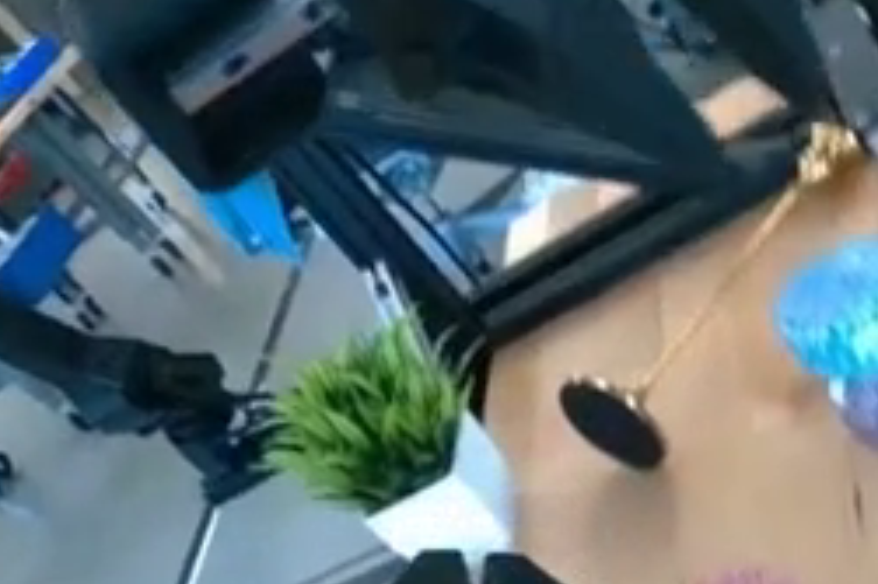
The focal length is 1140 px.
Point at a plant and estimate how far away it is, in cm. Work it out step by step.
Position in the image: (376, 400)
Edge pixels: (334, 355), (409, 494)
Span in the image = √((409 − 334)² + (494 − 355)²) = 158 px
Physical span ≈ 8.6 cm
Depth = focal length × physical span ÷ span in the image = 1140 × 8.6 ÷ 158 = 62.1 cm
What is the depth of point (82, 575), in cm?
352.6
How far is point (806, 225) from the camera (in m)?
0.679
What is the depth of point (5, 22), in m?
5.205
